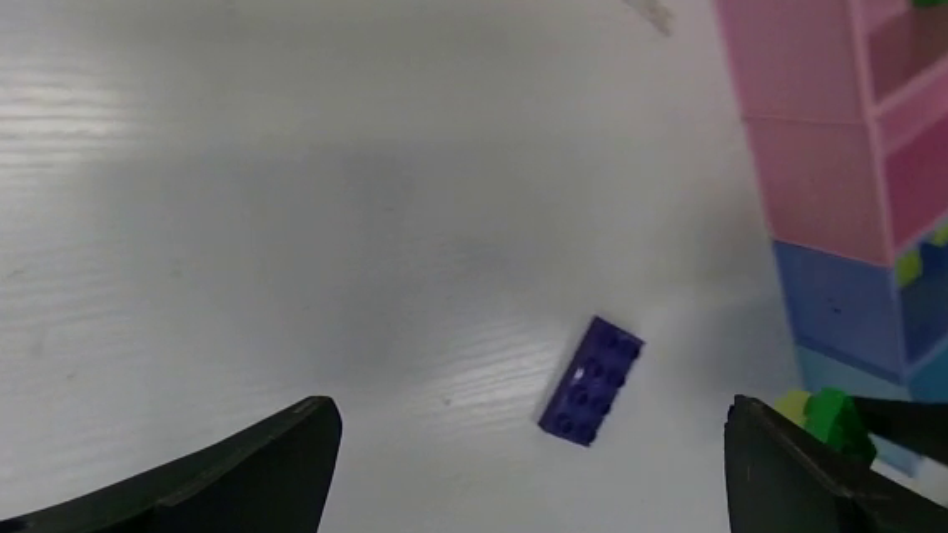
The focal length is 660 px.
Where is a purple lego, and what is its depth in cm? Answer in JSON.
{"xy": [598, 370], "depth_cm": 32.9}
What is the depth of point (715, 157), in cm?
33.5
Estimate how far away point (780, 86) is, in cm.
30.2
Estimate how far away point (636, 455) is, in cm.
37.6
